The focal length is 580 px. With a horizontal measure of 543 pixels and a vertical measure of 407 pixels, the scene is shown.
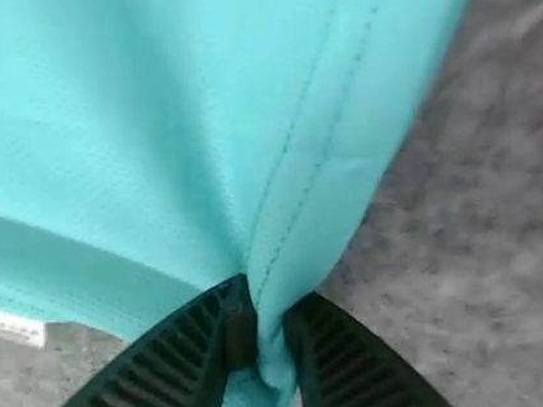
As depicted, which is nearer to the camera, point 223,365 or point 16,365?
point 223,365

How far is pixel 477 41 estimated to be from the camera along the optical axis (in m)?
0.11

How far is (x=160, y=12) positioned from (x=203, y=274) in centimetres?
5.5

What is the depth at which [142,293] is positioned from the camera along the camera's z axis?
13.0 centimetres

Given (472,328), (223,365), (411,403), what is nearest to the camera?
(411,403)

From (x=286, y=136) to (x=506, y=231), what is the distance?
2.12 inches

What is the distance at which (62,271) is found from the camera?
0.13 m

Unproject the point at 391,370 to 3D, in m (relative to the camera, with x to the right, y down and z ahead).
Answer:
(0.020, 0.029, 0.099)

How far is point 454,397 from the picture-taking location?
0.479 feet

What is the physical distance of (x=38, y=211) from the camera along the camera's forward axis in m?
0.13

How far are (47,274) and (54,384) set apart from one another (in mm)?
40

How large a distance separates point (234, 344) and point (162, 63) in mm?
56

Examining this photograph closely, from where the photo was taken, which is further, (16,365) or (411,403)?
(16,365)

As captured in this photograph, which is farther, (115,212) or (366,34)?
(115,212)

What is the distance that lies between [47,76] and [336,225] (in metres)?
0.06

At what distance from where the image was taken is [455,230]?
126mm

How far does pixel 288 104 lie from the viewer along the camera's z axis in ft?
0.37

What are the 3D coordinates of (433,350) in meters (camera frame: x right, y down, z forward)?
(0.040, 0.036, 0.140)

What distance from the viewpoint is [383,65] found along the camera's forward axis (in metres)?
0.11

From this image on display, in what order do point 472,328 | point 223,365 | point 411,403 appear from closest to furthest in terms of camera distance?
1. point 411,403
2. point 223,365
3. point 472,328

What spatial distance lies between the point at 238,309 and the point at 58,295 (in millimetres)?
41

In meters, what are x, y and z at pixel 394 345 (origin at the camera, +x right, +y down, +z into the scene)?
(0.030, 0.035, 0.140)

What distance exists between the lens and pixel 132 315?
0.13 meters
